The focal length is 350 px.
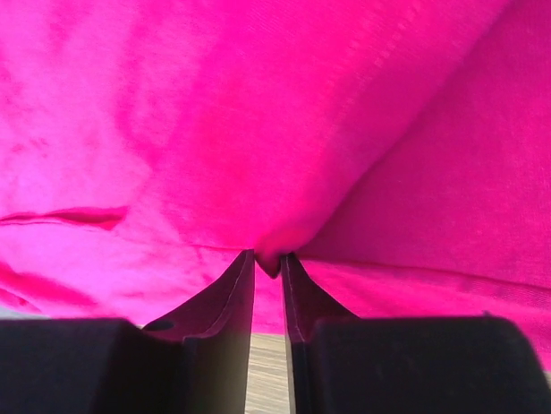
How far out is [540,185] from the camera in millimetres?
105

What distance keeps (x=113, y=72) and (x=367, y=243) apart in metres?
0.119

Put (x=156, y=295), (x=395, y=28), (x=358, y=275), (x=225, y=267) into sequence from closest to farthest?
(x=395, y=28) → (x=358, y=275) → (x=225, y=267) → (x=156, y=295)

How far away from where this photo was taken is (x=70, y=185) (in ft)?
0.627

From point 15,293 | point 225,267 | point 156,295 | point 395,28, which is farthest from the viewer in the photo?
point 15,293

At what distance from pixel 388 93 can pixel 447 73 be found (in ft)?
0.054

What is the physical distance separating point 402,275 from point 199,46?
0.115 meters

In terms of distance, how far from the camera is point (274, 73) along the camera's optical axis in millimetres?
112

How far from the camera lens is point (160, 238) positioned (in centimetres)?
18.0

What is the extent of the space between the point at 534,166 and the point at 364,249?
0.212ft

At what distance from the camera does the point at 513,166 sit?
0.106m

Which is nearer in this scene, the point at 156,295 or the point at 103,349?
the point at 103,349

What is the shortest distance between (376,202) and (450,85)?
0.047 m

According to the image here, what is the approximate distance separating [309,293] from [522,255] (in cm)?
8.3

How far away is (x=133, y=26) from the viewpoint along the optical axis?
119mm

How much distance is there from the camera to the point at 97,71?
0.448ft

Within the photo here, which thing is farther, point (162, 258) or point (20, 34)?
point (162, 258)

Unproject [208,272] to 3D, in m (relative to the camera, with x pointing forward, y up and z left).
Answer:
(0.187, -0.035, 0.035)

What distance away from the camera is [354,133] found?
0.115 metres

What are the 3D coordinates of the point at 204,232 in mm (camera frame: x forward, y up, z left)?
(159, -12, 32)

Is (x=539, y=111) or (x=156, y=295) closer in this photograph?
(x=539, y=111)

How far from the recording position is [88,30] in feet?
0.417

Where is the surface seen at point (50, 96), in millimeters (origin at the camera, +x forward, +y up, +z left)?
(155, 48, 99)
